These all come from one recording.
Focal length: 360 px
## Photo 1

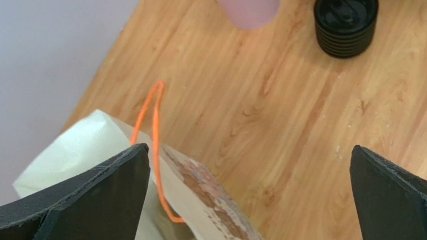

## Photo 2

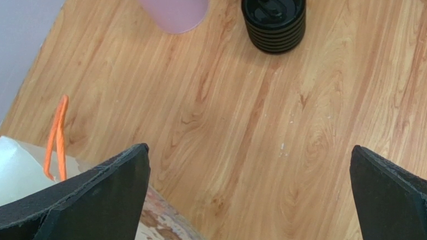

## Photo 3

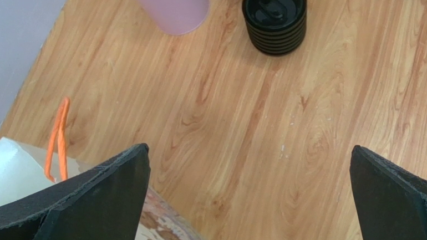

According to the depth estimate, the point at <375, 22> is 0.53 metres from the camera.
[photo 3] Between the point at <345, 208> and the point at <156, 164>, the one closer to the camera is the point at <345, 208>.
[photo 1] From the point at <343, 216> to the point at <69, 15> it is 0.56 metres.
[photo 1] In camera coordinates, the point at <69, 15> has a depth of 0.65 metres.
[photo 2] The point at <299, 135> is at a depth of 0.51 metres.
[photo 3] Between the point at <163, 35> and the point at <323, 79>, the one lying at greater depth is the point at <163, 35>.
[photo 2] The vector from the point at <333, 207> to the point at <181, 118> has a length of 0.26 metres.
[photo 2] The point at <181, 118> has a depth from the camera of 0.58 metres.
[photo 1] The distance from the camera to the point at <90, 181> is 0.11 metres.
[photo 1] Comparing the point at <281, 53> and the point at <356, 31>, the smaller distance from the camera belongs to the point at <356, 31>.
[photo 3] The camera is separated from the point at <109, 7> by 0.69 metres.
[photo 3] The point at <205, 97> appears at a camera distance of 0.58 metres.
